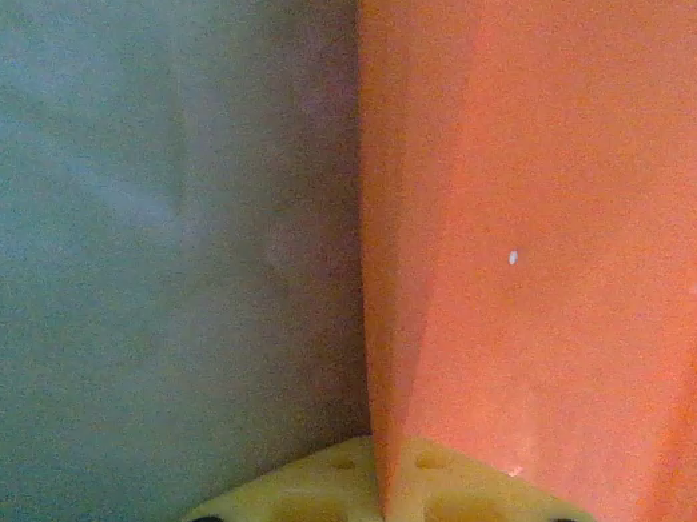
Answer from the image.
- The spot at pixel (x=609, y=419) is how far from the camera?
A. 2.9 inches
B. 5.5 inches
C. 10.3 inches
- B.
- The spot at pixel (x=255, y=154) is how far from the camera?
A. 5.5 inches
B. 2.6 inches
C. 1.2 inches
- B.
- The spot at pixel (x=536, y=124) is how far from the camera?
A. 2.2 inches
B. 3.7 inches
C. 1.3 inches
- B.
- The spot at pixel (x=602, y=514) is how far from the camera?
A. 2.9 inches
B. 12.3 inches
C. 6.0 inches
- C.
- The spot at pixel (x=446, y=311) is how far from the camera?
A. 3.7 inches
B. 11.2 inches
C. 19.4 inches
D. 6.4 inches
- A.
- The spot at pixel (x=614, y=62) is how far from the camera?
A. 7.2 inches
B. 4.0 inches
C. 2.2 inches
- B.
